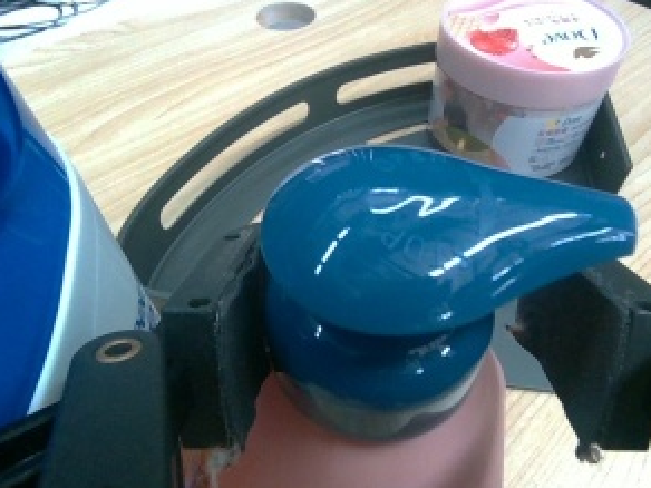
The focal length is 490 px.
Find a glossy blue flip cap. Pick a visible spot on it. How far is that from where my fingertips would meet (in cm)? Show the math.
Where the fingertips would meet: pixel (396, 277), depth ≈ 11.4 cm
Glossy blue flip cap: pixel (411, 235), depth ≈ 5.8 cm
Forward = object depth - fingertip depth = 5.8 - 11.4 = -5.6 cm
Right of the fingertips ≈ -0.3 cm
Down from the fingertips ≈ -0.9 cm
Distance = √(forward² + right² + down²) = √((-5.6)² + (-0.3)² + (-0.9)²) = 5.7 cm
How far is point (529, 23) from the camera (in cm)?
25.0
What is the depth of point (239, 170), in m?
0.272
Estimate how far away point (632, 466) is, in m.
0.182
